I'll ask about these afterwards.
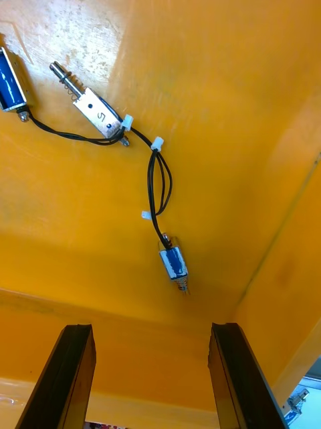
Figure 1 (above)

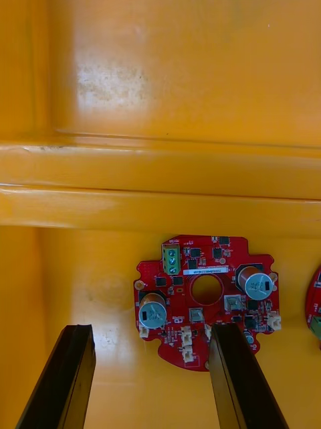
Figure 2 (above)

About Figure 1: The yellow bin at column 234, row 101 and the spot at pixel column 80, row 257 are 15.8 centimetres apart.
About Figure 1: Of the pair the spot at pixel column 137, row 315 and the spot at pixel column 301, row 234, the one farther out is the spot at pixel column 137, row 315.
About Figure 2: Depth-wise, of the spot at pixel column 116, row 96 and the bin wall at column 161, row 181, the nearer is the bin wall at column 161, row 181.
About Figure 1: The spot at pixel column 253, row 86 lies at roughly 16.8 centimetres from the camera.
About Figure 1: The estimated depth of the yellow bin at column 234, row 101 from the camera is 17.1 centimetres.
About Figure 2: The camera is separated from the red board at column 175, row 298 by 16.6 centimetres.
